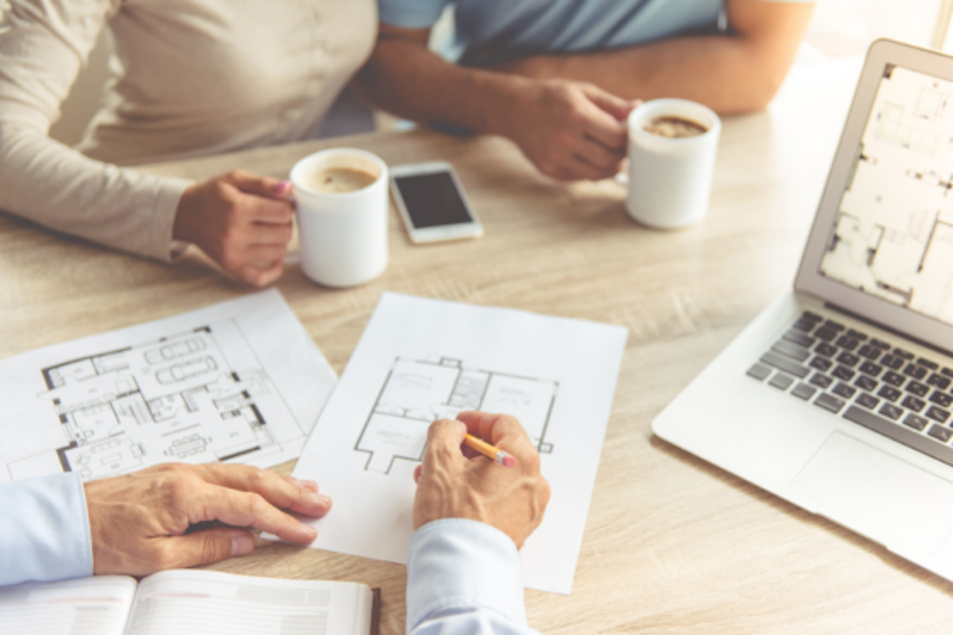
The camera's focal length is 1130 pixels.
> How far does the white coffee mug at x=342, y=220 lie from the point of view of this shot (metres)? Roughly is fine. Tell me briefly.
Somewhere near 0.86 m.
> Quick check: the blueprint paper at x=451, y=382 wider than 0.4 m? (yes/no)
no
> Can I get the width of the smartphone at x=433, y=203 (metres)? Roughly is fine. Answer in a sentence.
I'd say 0.06 m.
